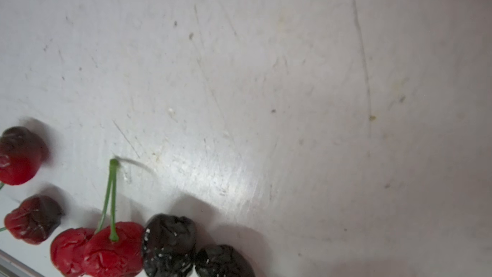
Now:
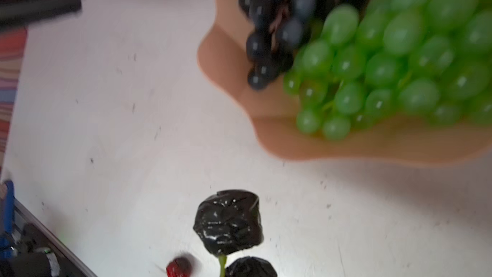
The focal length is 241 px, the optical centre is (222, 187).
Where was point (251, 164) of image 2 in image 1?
out of view
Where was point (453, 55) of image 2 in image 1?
out of view
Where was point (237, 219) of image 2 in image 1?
moved
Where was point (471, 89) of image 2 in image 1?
out of view
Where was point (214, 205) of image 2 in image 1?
moved
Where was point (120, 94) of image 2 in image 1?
out of view
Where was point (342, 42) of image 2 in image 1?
out of view
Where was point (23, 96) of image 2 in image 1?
out of view
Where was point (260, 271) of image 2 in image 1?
moved
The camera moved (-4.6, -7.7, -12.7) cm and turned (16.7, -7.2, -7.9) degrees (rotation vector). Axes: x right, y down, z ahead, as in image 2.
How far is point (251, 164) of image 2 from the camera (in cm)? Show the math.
Match in image 1: out of view, so can't triangulate
Depth ≈ 24.8 cm
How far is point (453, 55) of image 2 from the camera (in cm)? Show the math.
Match in image 1: out of view, so can't triangulate
Depth ≈ 11.5 cm
